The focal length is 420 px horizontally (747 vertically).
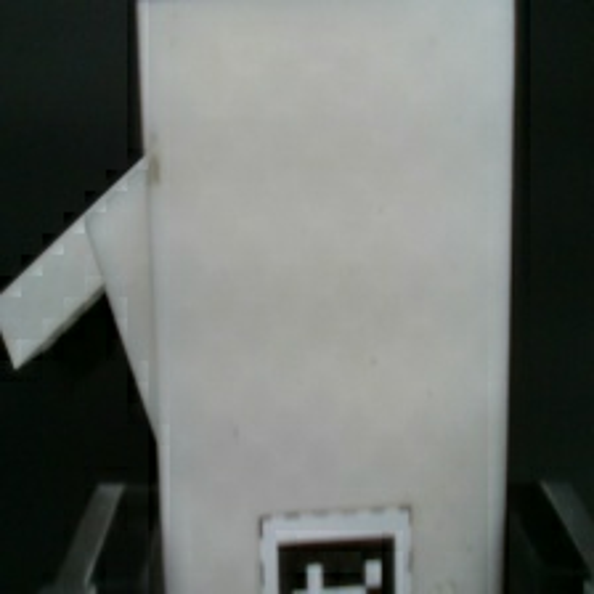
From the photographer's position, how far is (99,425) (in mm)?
228

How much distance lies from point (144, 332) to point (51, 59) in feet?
0.54

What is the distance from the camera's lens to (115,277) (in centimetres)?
9.6

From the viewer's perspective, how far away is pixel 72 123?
0.22 metres

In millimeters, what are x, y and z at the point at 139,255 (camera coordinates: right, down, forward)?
(-37, -5, 95)

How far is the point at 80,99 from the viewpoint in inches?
8.44

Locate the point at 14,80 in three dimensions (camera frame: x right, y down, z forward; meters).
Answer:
(-0.147, -0.061, 0.214)

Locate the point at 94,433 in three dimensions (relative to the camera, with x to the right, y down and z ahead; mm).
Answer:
(-112, 43, 228)

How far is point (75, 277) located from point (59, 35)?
71 millimetres

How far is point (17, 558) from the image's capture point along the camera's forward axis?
8.98 inches

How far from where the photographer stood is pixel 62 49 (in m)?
0.21

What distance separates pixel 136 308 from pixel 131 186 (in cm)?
1.6

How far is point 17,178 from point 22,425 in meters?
0.07

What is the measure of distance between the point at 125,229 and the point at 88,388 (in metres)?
0.15

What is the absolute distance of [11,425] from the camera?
8.82 inches

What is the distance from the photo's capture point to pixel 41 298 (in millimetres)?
201

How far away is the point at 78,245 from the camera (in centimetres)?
20.0

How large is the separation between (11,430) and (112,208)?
17.9 cm
